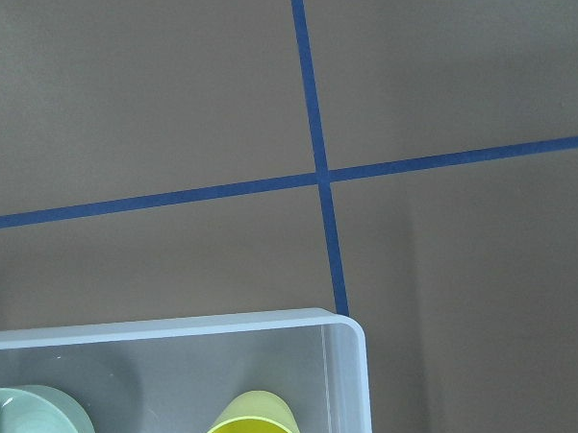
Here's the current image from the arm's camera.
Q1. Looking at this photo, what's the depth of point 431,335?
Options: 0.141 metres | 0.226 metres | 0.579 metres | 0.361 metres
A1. 0.361 metres

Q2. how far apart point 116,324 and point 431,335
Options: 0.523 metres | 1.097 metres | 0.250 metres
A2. 0.250 metres

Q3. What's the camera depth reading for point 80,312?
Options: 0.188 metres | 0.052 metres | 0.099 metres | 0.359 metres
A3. 0.359 metres

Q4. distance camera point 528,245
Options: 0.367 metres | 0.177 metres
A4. 0.367 metres

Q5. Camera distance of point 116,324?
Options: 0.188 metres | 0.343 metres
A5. 0.343 metres

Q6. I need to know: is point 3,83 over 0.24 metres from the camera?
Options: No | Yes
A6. Yes

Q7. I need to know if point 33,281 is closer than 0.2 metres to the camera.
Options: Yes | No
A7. No

